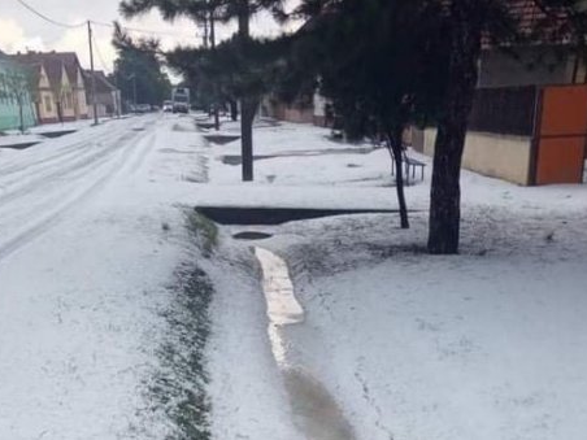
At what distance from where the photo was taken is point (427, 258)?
24.6 ft

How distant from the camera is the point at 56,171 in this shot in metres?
15.6

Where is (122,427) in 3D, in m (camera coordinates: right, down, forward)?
(-1.11, 1.35, 3.80)

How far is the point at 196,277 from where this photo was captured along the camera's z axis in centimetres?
741

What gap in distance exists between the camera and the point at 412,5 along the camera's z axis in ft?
19.6

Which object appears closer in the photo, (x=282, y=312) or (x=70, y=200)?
(x=282, y=312)

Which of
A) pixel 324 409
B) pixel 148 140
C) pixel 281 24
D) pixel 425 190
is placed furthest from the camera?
pixel 148 140

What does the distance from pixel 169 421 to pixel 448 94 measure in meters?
5.09

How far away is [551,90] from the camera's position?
12341mm

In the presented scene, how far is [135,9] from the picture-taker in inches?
262

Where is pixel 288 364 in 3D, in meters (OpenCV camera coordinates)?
(-0.04, 1.35, 5.56)

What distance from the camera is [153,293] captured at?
6247 mm

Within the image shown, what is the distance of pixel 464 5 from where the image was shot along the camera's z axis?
6.63 meters

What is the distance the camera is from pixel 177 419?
4177 millimetres

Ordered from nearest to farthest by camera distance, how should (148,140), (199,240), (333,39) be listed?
(333,39) → (199,240) → (148,140)

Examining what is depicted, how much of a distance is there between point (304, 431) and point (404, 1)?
4029mm

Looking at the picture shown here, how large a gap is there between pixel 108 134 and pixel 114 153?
428 inches

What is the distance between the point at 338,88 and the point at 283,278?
270cm

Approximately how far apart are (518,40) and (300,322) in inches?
175

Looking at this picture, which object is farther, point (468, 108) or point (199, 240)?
point (199, 240)

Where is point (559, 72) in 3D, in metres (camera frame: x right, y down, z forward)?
(6.74, -3.76, 15.43)

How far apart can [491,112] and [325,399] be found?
37.1 feet

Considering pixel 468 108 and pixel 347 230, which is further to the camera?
pixel 347 230
